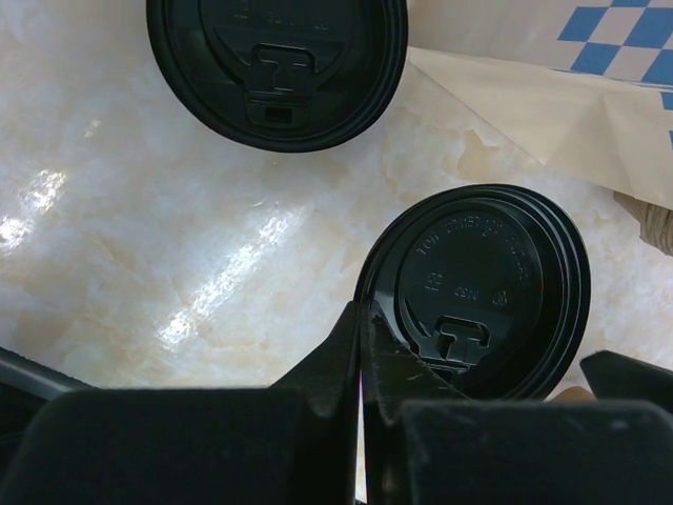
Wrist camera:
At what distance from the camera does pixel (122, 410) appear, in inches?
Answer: 1.3
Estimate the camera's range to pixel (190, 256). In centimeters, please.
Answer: 23.7
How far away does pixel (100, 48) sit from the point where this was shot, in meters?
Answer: 0.187
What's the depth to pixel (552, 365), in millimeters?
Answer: 172
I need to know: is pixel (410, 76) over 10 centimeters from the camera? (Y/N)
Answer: Y.
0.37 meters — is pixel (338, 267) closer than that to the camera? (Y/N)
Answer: Y.
